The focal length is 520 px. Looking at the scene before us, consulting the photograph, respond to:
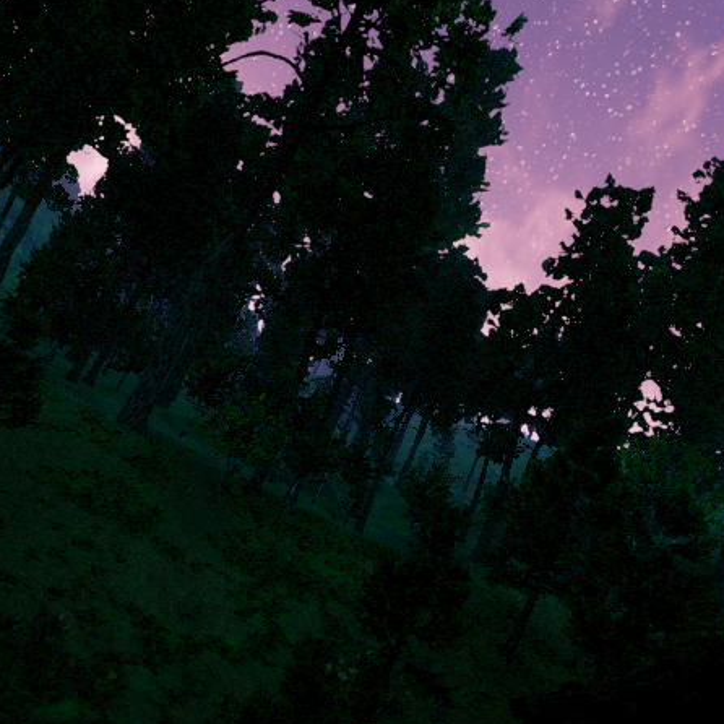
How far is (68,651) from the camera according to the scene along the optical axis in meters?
11.0

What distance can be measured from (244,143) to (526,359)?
35118mm

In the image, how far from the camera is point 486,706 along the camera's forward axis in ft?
55.5

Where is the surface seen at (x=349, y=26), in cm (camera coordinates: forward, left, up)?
(3607, 87, 2269)

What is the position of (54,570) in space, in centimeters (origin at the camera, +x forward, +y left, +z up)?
(1411, 860, -584)

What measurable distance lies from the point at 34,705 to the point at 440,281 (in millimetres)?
62108

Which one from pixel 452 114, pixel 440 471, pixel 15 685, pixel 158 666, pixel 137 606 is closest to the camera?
pixel 15 685

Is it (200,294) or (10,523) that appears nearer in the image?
(10,523)

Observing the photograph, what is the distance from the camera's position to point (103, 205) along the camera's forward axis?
39.5m

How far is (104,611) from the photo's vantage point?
1326 cm

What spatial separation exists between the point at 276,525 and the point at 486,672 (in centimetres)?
1215

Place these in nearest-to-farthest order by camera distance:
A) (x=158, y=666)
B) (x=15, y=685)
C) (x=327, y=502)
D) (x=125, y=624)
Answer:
(x=15, y=685), (x=158, y=666), (x=125, y=624), (x=327, y=502)

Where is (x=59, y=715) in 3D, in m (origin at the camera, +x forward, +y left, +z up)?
(9.20, 5.57, -6.50)

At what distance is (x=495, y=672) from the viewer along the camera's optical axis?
749 inches

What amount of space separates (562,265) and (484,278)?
20.2 meters

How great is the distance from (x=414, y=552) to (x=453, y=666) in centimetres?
784

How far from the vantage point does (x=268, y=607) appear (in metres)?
17.8

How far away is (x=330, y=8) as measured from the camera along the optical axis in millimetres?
30615

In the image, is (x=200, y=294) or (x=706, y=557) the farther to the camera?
(x=200, y=294)

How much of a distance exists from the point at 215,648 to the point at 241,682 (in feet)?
4.73

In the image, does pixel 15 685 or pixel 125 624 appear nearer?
pixel 15 685

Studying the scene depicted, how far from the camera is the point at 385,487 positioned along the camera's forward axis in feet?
205

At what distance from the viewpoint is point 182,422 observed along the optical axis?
4897 centimetres
